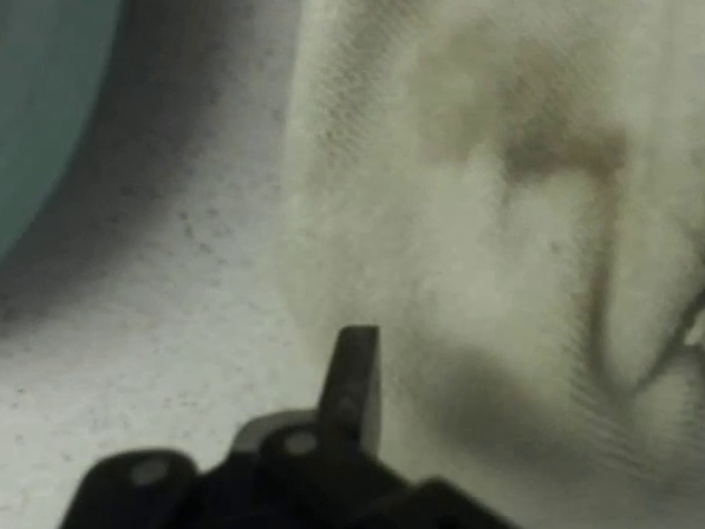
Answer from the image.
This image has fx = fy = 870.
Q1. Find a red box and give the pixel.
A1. Not visible

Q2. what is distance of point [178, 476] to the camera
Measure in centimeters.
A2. 11.0 centimetres

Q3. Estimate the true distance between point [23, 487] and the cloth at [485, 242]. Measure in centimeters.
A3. 16.8 centimetres

